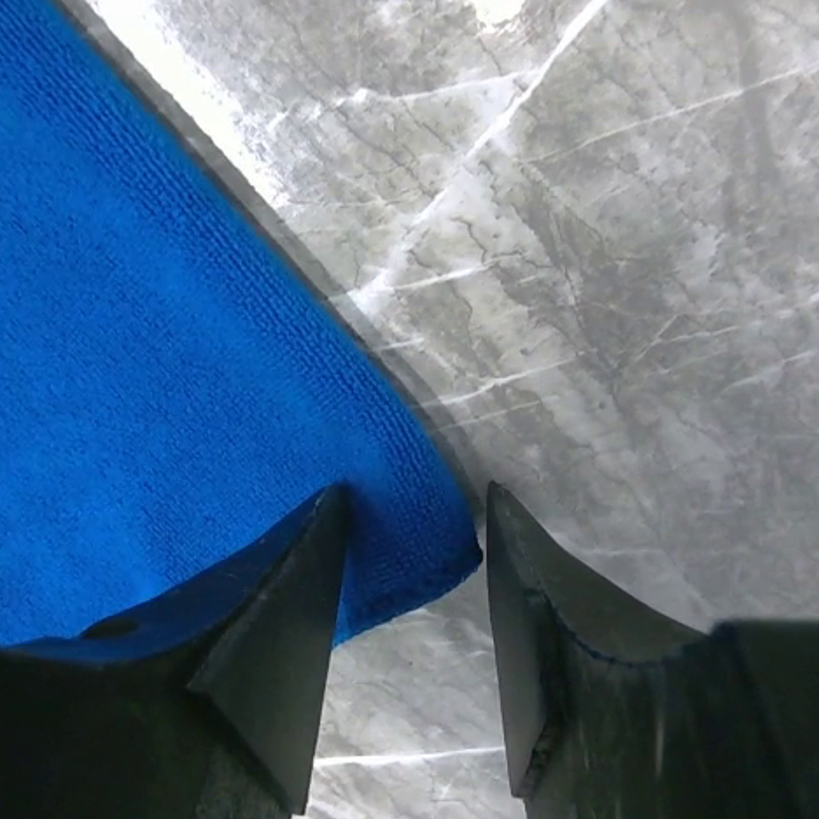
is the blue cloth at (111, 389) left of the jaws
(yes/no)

yes

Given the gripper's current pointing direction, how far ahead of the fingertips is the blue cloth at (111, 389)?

2.0 centimeters

